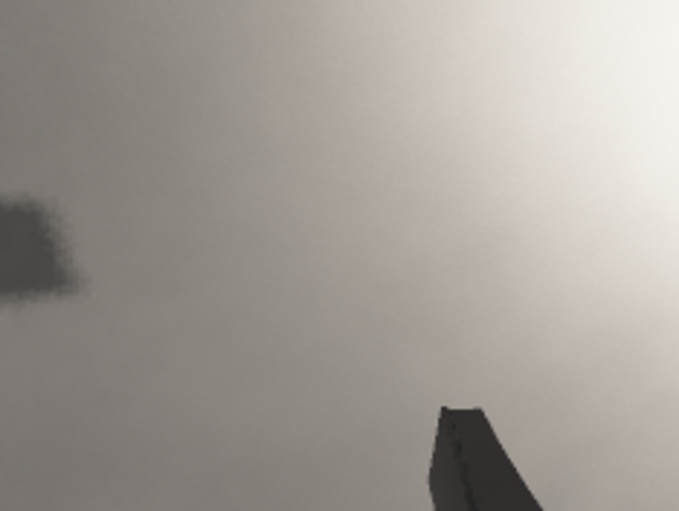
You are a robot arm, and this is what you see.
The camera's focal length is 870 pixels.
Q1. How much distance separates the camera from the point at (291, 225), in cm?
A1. roughly 17.3cm

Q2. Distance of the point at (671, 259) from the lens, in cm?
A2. roughly 20.3cm

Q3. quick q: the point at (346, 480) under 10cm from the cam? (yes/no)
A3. no

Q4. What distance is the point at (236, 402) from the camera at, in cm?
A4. roughly 19.0cm

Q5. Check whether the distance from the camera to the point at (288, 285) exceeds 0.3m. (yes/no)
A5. no

